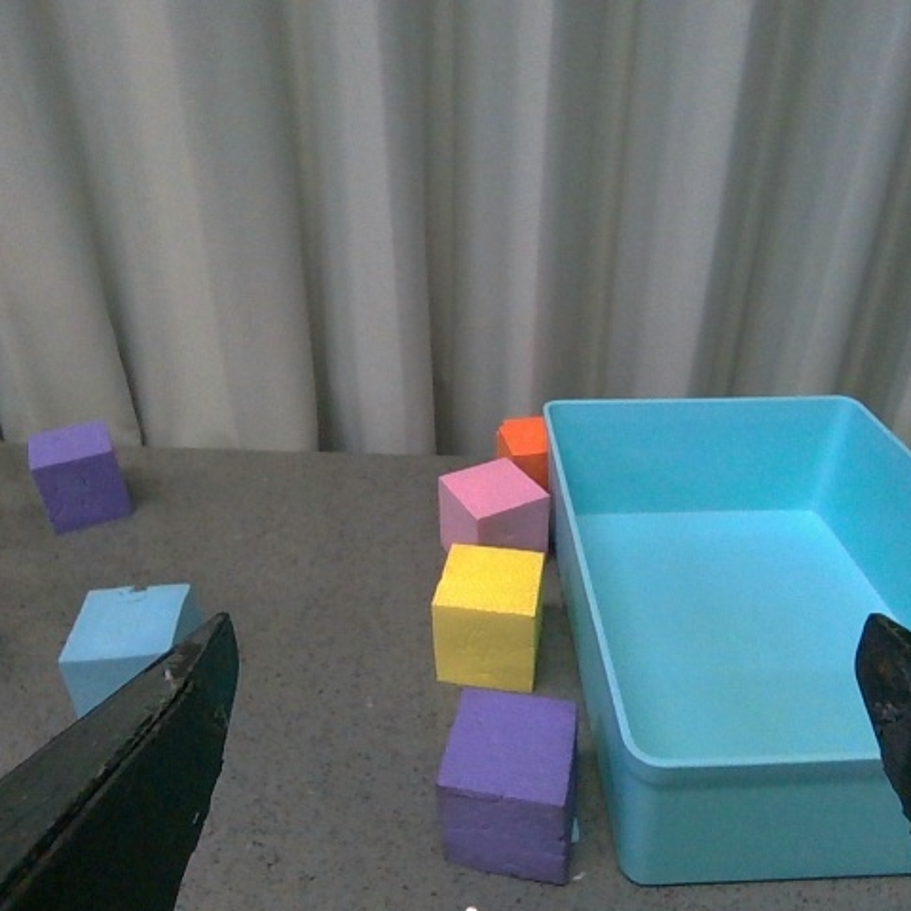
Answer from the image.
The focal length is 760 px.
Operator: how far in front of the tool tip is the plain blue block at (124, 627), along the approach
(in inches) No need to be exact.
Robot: 9
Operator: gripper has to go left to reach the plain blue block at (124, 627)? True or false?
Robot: true
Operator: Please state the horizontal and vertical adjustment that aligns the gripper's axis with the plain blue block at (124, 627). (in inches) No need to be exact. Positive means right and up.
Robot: [-8, -9]
